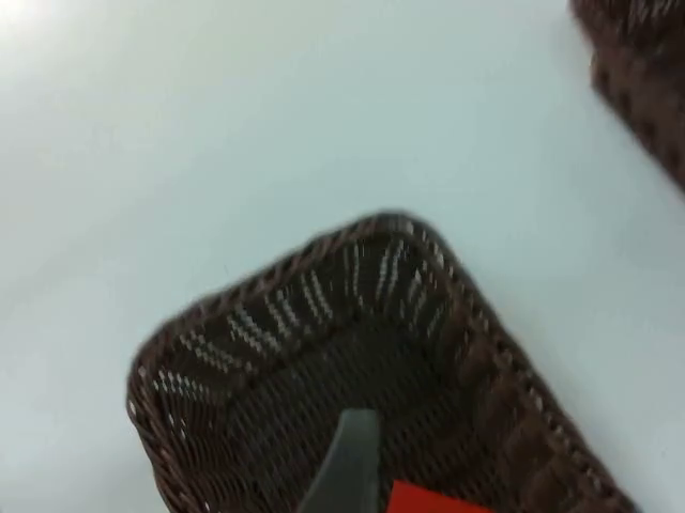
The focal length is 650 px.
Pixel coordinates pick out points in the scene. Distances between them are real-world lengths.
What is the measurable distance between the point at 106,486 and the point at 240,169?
0.738 feet

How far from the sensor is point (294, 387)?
393mm

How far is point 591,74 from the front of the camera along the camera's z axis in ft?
1.563

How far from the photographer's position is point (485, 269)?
428 mm

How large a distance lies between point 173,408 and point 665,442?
0.280 m

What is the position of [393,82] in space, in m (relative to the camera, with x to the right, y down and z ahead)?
(0.039, -0.144, 0.487)

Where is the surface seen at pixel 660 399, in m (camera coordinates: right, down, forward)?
(0.190, 0.074, 0.392)

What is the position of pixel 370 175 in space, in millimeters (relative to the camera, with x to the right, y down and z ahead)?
(21, -70, 458)

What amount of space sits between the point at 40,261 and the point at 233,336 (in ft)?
0.546

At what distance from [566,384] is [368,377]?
0.394 feet

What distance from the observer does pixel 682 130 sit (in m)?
0.383

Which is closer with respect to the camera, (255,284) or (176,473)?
(176,473)

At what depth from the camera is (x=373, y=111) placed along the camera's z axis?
47.8 centimetres

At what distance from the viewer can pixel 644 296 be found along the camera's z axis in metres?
0.416

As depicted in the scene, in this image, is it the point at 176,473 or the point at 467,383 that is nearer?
the point at 176,473

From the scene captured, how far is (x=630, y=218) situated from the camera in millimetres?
437

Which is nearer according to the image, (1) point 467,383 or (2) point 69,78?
(1) point 467,383

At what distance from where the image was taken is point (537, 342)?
408 mm

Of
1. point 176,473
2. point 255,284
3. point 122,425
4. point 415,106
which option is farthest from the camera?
point 415,106

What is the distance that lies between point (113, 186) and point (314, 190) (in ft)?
0.466

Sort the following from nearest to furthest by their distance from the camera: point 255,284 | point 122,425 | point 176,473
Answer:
point 176,473 < point 255,284 < point 122,425

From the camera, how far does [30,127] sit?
0.486 m

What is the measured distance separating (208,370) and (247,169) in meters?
0.159
